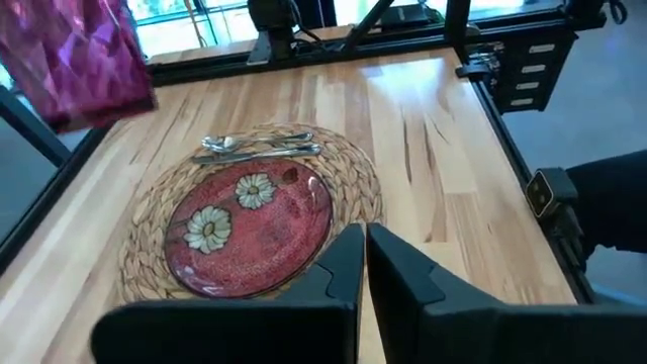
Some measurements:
**Question:** Is pixel (566, 218) further away from the camera than pixel (44, 284)? Return a boolean.
**Answer:** false

**Question:** depth from camera for pixel (488, 275)
Reply in plain English.
**Answer:** Close to 37.0 cm.

**Question:** How far away does pixel (28, 179) sit from the point where this was shot? Reply in plain English.
**Answer:** 212.5 cm from the camera.

**Question:** Camera distance of pixel (12, 217)? Reply in plain English.
**Answer:** Pixel (12, 217) sits about 51.3 cm away.

